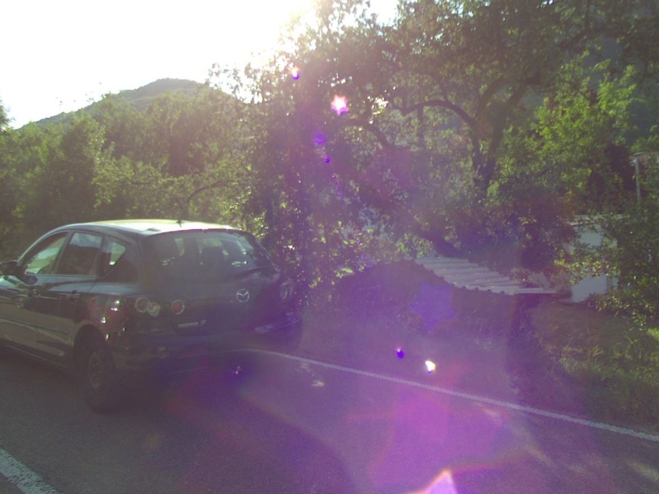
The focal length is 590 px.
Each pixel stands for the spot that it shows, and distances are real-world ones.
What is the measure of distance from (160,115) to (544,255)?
15.7 meters

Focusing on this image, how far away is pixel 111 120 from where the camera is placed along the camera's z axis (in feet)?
77.6

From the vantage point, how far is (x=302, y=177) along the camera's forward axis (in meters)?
9.47

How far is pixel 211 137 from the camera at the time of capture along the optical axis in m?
22.3

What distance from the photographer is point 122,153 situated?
74.4 feet

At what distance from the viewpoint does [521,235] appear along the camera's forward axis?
945 cm

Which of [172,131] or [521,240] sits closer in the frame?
[521,240]

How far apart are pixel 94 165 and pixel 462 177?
1184 cm

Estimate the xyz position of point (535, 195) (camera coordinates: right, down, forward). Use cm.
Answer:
(386, -94, 1081)

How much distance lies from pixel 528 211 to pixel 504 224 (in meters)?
0.67

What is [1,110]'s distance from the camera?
30361mm

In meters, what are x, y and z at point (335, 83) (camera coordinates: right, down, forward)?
(0.10, -2.52, 9.17)

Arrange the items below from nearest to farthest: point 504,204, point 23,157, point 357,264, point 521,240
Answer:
point 357,264
point 521,240
point 504,204
point 23,157

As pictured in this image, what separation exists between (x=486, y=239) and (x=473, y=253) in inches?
24.4

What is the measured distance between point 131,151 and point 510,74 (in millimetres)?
17821

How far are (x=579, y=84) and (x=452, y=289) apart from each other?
4478 mm

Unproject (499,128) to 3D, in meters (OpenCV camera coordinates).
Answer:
(3.50, -2.35, 11.82)

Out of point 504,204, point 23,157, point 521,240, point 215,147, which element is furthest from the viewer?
point 23,157

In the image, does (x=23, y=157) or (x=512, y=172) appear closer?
(x=512, y=172)

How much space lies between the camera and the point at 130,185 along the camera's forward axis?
1235 cm

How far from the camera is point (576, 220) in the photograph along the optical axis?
10.8 metres

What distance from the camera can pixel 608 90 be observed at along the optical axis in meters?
12.2
